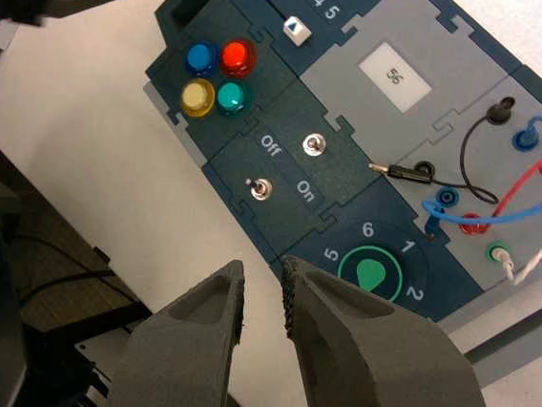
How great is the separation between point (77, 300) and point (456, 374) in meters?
1.562

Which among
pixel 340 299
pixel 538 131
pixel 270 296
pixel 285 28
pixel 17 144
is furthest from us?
pixel 17 144

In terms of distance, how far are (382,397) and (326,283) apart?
0.044 metres

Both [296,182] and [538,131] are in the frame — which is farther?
[296,182]

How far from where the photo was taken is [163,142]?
0.456 metres

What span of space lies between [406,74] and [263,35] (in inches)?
4.71

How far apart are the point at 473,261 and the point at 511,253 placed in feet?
0.074

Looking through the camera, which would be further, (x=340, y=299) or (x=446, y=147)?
(x=446, y=147)

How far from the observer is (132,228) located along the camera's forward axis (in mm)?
467

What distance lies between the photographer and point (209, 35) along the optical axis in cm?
35.1

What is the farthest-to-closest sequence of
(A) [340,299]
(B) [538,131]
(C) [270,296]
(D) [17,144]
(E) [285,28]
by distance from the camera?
(D) [17,144] > (C) [270,296] > (E) [285,28] > (B) [538,131] > (A) [340,299]

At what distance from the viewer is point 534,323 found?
0.902ft

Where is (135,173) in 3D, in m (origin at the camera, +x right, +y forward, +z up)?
(-0.161, 0.469, 0.036)

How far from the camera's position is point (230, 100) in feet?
1.085

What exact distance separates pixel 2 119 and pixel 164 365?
63.0 centimetres

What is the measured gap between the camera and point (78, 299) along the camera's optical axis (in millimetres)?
1414

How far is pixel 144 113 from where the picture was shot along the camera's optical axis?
0.467 meters

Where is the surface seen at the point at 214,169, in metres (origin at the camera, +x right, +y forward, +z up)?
(-0.049, 0.345, 0.029)

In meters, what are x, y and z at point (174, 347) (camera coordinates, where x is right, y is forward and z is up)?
(-0.018, 0.074, -0.027)

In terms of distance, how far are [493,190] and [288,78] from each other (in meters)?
0.169

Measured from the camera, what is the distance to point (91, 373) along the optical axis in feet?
1.597

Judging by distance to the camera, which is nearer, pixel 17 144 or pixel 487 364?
pixel 487 364

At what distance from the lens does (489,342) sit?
29.3cm
